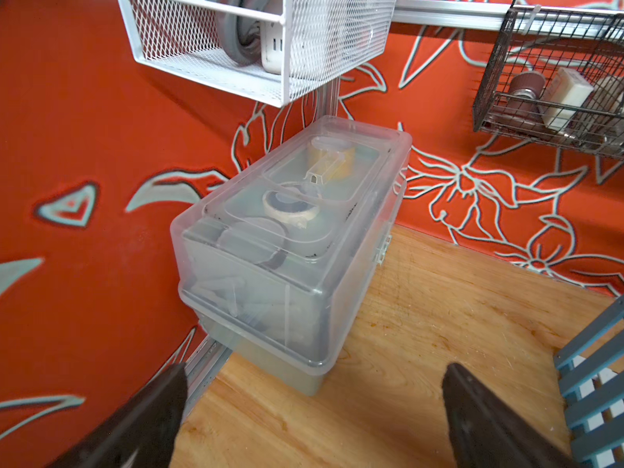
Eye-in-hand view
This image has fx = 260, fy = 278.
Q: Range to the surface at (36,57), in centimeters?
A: About 17.3 centimeters
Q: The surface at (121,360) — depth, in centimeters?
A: About 30.9 centimeters
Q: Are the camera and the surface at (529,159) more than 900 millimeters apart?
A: No
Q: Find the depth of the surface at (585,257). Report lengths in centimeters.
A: About 51.1 centimeters
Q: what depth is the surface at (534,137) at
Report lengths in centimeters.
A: About 34.6 centimeters
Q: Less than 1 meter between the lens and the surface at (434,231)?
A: Yes
